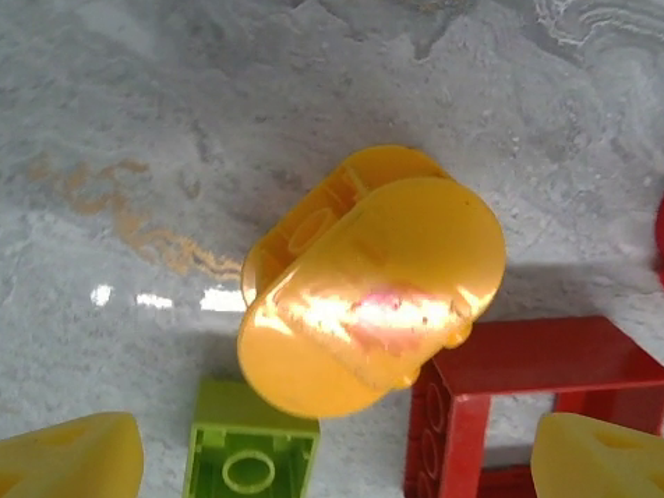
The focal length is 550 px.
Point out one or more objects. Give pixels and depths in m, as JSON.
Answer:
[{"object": "rounded yellow brick", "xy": [371, 283], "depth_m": 0.113}, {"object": "small upturned green brick", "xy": [250, 469], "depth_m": 0.145}]

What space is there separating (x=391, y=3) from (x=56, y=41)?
0.243 feet

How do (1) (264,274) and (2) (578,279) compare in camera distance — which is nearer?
(1) (264,274)

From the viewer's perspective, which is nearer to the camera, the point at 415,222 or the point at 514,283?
the point at 415,222

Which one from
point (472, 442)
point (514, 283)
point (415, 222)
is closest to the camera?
point (415, 222)

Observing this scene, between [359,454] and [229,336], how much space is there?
5.8cm

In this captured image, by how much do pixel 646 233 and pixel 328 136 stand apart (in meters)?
0.095

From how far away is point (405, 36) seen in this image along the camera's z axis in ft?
0.410

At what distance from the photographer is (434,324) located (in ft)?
0.389

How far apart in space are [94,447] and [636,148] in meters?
0.143

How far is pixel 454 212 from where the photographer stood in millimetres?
109

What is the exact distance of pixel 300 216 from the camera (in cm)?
13.2

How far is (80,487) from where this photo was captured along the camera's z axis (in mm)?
73

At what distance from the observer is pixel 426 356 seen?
123mm

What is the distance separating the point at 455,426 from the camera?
5.14 inches

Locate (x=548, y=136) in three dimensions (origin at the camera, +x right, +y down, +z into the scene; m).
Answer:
(0.055, -0.029, 0.139)

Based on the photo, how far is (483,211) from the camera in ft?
0.362

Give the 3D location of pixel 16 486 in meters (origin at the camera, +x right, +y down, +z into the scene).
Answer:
(-0.039, 0.029, 0.067)
